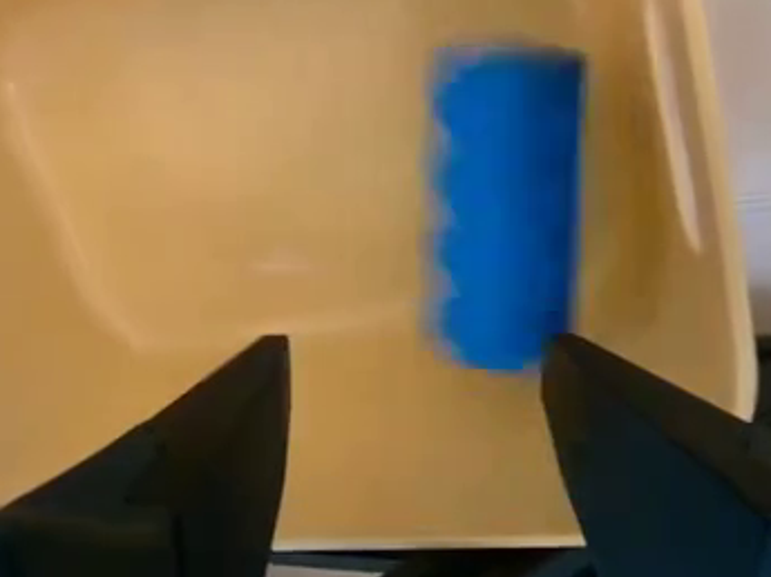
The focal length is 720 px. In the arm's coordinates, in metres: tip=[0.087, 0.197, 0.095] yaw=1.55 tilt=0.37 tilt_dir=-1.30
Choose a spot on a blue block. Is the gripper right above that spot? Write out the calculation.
Blue block: pixel (508, 206)
Going straight down, the gripper lands at: (486, 218)
Offset right in the image ≈ 0.005 m
Offset up in the image ≈ 0.003 m
Image right, in the arm's axes = (cos(yaw), sin(yaw)) = (cos(1.55), sin(1.55)) = (0.021, 1.000)
Image up, in the arm's axes = (-sin(yaw), cos(yaw)) = (-1.000, 0.021)
Move = offset right · image right + offset up · image up = 0.005 · (0.021, 1.000) + 0.003 · (-1.000, 0.021) = (-0.003, 0.005) m
Target = tip + move = (0.087, 0.197) + (-0.003, 0.005) = (0.084, 0.202) m
Distance to move = √((-0.003)² + 0.005²) = 0.006 m
Lined up (within 0.02 m)? 0.006 < 0.02, so yes
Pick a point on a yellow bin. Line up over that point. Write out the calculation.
Yellow bin: pixel (188, 124)
Going straight down, the gripper lands at: (486, 218)
Offset right in the image ≈ -0.093 m
Offset up in the image ≈ 0.001 m
Image right, in the arm's axes = (cos(yaw), sin(yaw)) = (cos(1.55), sin(1.55)) = (0.021, 1.000)
Image up, in the arm's axes = (-sin(yaw), cos(yaw)) = (-1.000, 0.021)
Move = offset right · image right + offset up · image up = -0.093 · (0.021, 1.000) + 0.001 · (-1.000, 0.021) = (-0.003, -0.093) m
Target = tip + move = (0.087, 0.197) + (-0.003, -0.093) = (0.084, 0.104) m
Distance to move = √((-0.003)² + (-0.093)²) = 0.093 m
Already lined up (within 0.02 m)? 0.093 ≥ 0.02, so no
